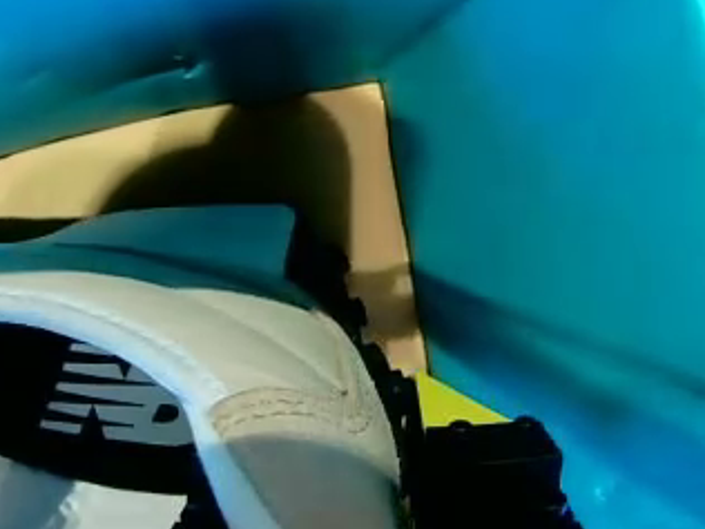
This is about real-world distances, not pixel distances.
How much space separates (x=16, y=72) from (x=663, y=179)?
124mm

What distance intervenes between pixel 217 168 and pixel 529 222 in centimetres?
10.9

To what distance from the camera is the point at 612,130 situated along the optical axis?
0.214 ft

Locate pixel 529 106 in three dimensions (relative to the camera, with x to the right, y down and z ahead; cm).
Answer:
(3.5, -3.1, 8.5)

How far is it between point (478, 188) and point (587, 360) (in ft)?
0.170

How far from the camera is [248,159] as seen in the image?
16.1 centimetres

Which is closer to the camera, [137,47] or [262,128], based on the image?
[137,47]

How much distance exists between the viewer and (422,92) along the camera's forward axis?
133 mm

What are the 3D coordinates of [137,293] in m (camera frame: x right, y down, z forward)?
(-0.038, 0.006, 0.076)

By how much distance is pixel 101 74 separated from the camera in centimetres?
9.5

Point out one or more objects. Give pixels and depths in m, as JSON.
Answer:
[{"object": "shoe", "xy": [36, 302], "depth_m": 0.072}]

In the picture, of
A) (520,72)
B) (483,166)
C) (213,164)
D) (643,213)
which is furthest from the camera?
(213,164)

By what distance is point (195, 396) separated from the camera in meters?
0.068

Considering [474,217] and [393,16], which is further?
[474,217]

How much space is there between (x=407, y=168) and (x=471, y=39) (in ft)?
0.221

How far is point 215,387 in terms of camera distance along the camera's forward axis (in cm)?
6.9

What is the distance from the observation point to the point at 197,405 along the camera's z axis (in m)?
0.068

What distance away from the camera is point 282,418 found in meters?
0.068
